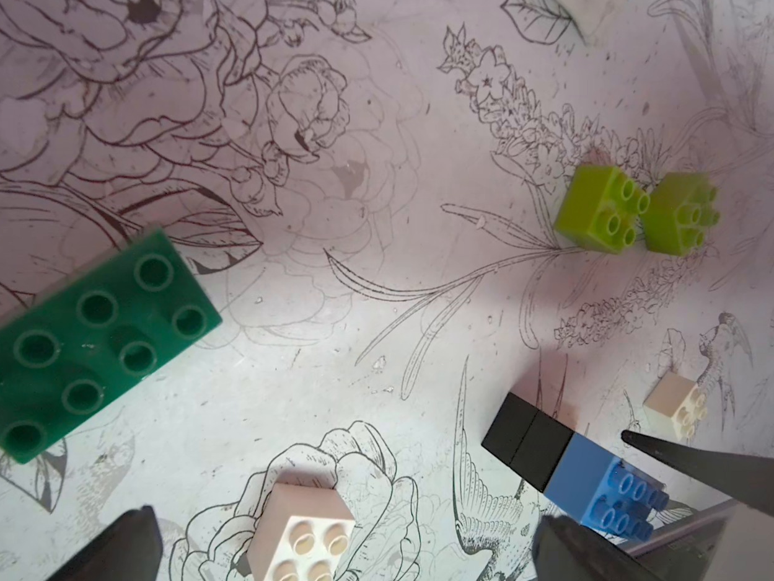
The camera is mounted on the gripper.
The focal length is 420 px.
From the end effector fingertips to the white square brick at [302, 539] it is 7 centimeters.
